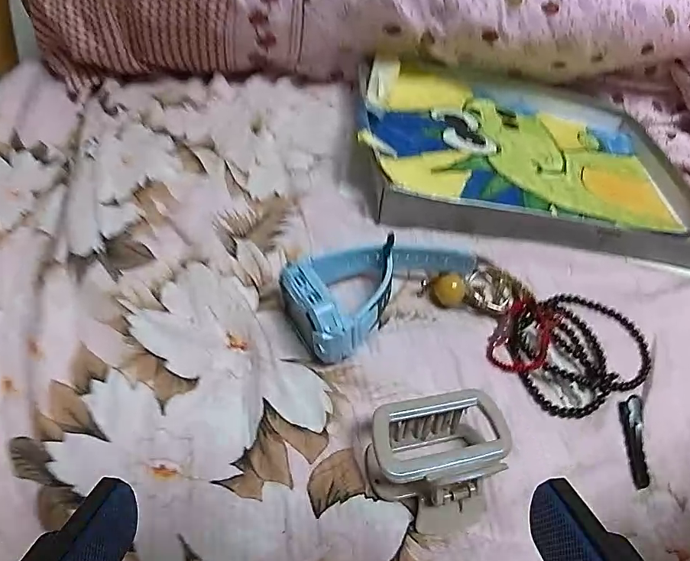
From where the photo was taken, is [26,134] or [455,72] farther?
[455,72]

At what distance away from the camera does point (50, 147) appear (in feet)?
1.158

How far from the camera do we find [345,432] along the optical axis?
0.211m

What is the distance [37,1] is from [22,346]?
393 millimetres

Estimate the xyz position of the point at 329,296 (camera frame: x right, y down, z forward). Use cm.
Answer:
(-0.7, 0.8, 22.9)

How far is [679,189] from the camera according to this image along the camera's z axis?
416 millimetres

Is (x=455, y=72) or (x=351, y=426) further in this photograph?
(x=455, y=72)

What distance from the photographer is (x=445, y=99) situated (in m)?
0.480

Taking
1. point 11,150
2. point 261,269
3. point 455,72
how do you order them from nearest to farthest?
1. point 261,269
2. point 11,150
3. point 455,72

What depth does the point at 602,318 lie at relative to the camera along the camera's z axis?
296mm

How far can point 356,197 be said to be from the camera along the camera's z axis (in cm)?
34.7

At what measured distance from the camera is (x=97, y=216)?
0.288 meters

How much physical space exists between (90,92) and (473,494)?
0.493 meters

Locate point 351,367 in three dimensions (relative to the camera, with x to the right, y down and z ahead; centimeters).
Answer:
(0.3, 4.5, 23.9)

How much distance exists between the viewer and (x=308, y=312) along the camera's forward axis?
0.737 feet

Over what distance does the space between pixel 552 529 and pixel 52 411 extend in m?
0.220

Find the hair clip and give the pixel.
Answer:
(438, 445)

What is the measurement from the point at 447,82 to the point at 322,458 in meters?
0.435
